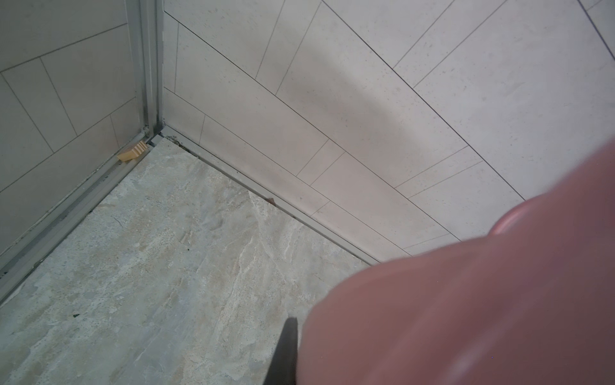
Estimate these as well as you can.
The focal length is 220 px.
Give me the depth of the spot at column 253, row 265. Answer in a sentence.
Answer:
The z-distance from the camera to the spot at column 253, row 265 is 421mm.
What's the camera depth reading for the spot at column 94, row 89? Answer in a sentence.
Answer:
The depth of the spot at column 94, row 89 is 304mm.
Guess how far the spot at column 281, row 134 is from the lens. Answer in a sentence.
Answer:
In camera coordinates, the spot at column 281, row 134 has a depth of 400mm.
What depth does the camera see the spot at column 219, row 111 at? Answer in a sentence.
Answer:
Seen from the camera, the spot at column 219, row 111 lies at a depth of 401mm.
